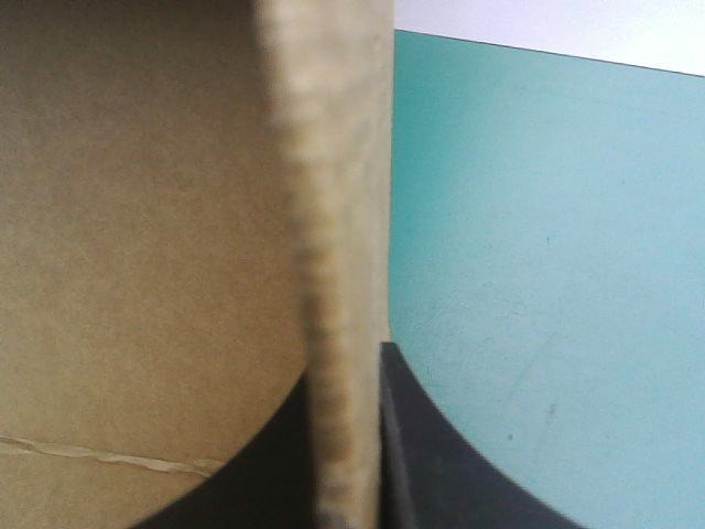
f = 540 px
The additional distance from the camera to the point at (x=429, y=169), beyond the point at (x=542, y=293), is 0.081 m.
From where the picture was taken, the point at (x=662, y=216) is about 0.469 m away.
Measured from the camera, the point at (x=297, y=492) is 0.067 m away.
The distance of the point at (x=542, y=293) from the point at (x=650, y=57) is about 0.279 m.
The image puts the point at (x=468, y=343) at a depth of 0.452 m.
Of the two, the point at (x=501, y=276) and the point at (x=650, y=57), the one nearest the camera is the point at (x=501, y=276).
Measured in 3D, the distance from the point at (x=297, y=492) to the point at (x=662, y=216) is 0.489 m.
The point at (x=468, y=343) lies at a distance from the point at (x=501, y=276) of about 0.067 m.
